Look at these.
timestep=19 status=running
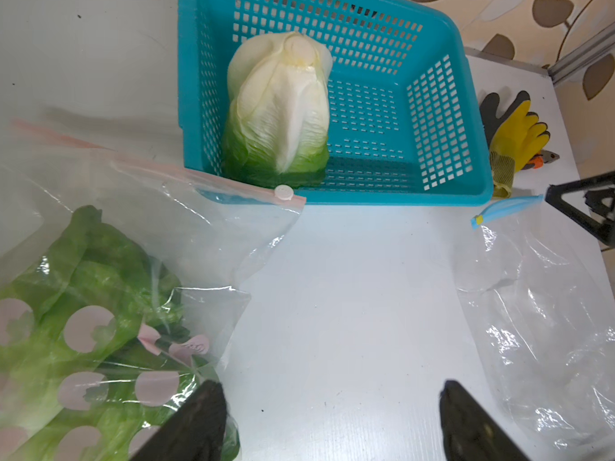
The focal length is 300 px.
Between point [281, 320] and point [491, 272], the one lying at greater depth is point [491, 272].
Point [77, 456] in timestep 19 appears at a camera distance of 8.0 inches.
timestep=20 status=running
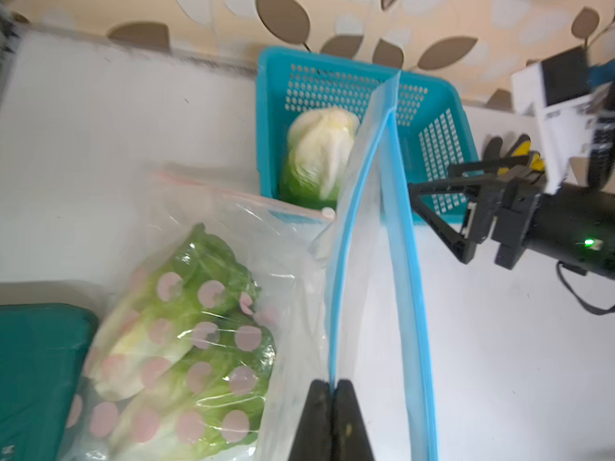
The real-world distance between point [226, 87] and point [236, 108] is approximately 1.7 inches.
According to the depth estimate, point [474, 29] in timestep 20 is 21.2 inches from the camera.
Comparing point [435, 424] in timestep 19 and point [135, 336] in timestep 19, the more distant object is point [435, 424] in timestep 19.
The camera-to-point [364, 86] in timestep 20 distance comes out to 19.9 inches.
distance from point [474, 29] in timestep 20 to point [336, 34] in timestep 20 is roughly 10.4 inches
